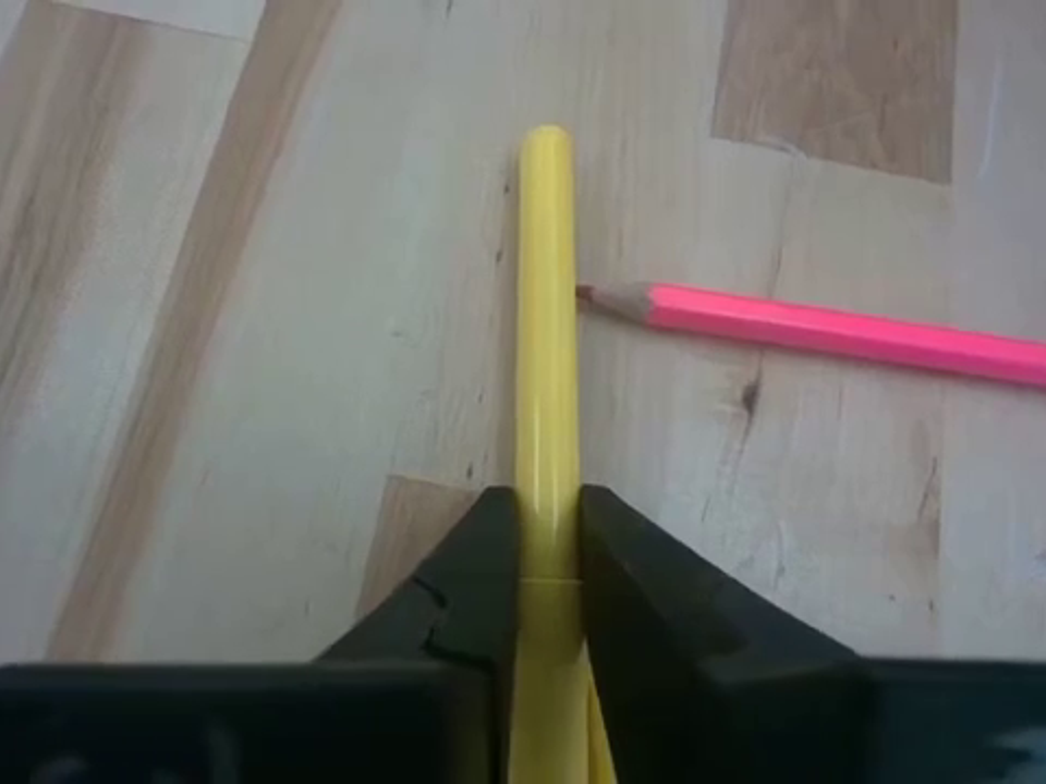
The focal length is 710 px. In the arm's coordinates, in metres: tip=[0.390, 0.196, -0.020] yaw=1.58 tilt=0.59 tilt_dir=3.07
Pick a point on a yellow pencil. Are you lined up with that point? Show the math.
Yellow pencil: pixel (541, 351)
Spot straight below the gripper: (540, 515)
Error right in the image ≈ -0.002 m
Error up in the image ≈ 0.022 m
Image right, in the arm's axes = (cos(yaw), sin(yaw)) = (cos(1.58), sin(1.58)) = (-0.009, 1.000)
Image up, in the arm's axes = (-sin(yaw), cos(yaw)) = (-1.000, -0.009)
Move = error right · image right + error up · image up = -0.002 · (-0.009, 1.000) + 0.022 · (-1.000, -0.009) = (-0.022, -0.002) m
Target = tip + move = (0.390, 0.196) + (-0.022, -0.002) = (0.368, 0.194) m
Distance to move = √((-0.022)² + (-0.002)²) = 0.022 m
Lined up (within 0.02 m)? 0.022 ≥ 0.02, so no
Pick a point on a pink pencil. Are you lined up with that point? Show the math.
Pink pencil: pixel (885, 343)
Spot straight below the gripper: (540, 515)
Error right in the image ≈ 0.052 m
Error up in the image ≈ 0.027 m
Image right, in the arm's axes = (cos(yaw), sin(yaw)) = (cos(1.58), sin(1.58)) = (-0.009, 1.000)
Image up, in the arm's axes = (-sin(yaw), cos(yaw)) = (-1.000, -0.009)
Move = error right · image right + error up · image up = 0.052 · (-0.009, 1.000) + 0.027 · (-1.000, -0.009) = (-0.027, 0.052) m
Target = tip + move = (0.390, 0.196) + (-0.027, 0.052) = (0.363, 0.248) m
Distance to move = √((-0.027)² + 0.052²) = 0.059 m
Lined up (within 0.02 m)? 0.059 ≥ 0.02, so no
